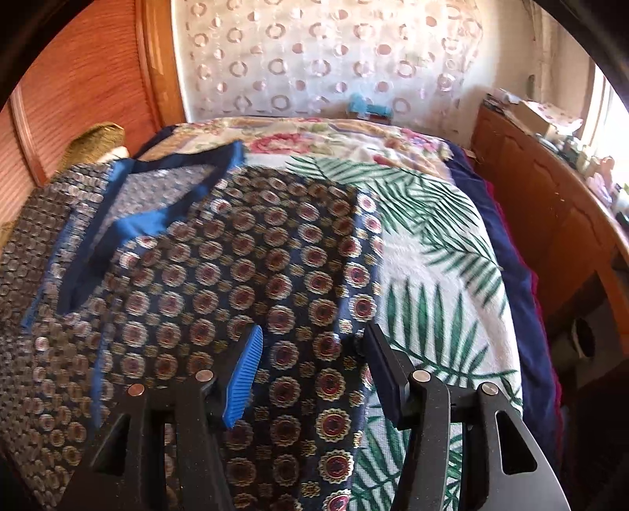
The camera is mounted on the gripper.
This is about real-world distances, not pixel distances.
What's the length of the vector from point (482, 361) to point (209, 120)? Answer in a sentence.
The actual distance between point (482, 361) and point (209, 120) is close to 1418 millimeters.
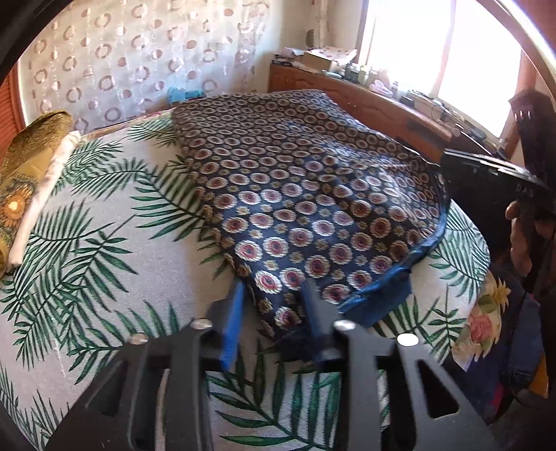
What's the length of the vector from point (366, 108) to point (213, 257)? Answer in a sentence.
The actual distance between point (366, 108) and point (213, 257) is close to 1445 millimeters.
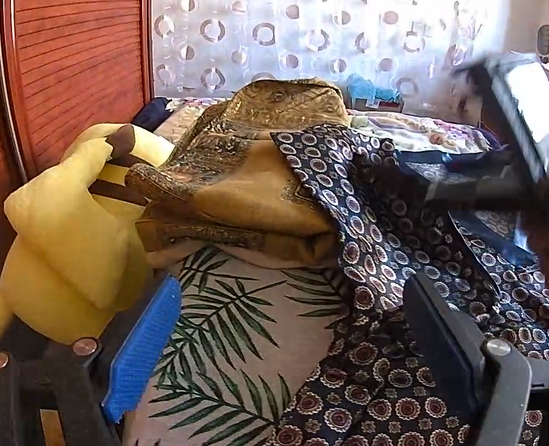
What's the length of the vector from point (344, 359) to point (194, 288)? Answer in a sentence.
The actual distance between point (344, 359) and point (194, 288) is close to 118 millimeters.
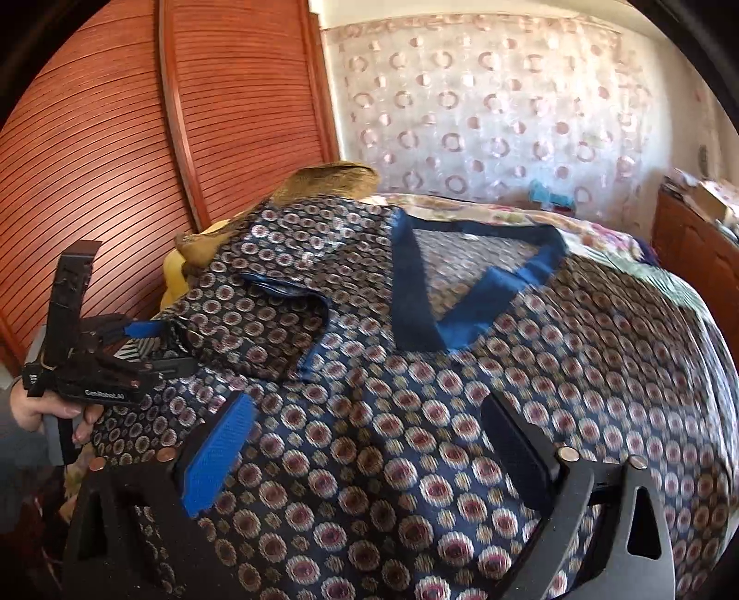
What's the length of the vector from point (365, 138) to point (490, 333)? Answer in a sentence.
The actual distance between point (365, 138) and point (490, 333) is close to 2139 millimeters.
